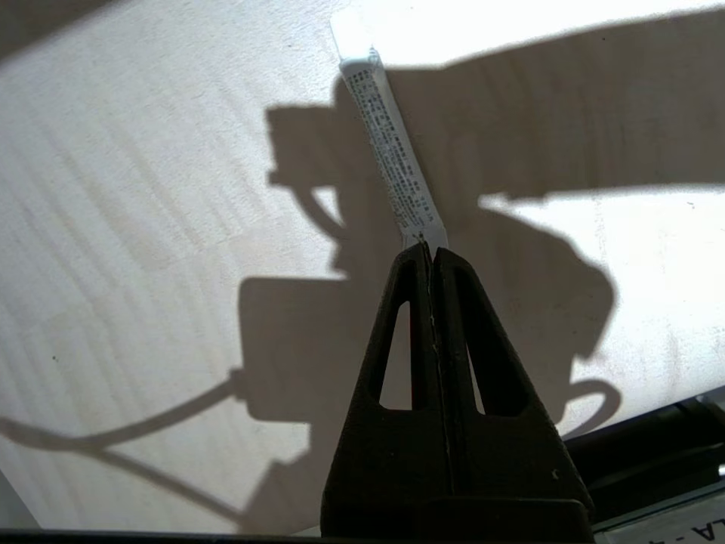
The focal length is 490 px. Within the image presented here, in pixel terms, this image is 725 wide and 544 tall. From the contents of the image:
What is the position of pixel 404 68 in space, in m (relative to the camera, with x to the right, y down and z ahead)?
(0.013, -0.060, 0.146)

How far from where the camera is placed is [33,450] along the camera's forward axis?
19.1 cm

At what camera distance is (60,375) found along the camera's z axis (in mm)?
182

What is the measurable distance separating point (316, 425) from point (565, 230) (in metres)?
0.110

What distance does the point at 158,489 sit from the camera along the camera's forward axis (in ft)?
0.629

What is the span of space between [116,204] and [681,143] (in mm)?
179

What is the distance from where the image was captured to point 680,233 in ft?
0.496

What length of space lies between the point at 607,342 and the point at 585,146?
0.066 meters

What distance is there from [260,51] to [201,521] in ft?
0.572

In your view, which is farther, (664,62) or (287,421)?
(287,421)

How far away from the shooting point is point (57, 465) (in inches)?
7.57

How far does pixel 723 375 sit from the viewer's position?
0.165 metres

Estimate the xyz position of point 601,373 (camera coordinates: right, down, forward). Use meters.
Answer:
(0.083, 0.035, 0.166)

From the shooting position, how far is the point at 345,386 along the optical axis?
17.5cm

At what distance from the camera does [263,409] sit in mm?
179

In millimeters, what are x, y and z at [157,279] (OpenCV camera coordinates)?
(-69, 3, 169)

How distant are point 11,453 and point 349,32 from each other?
197 millimetres

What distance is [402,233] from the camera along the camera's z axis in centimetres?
15.7

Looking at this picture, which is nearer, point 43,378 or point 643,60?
point 643,60

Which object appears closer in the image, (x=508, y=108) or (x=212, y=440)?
(x=508, y=108)

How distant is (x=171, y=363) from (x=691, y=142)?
18.5 cm
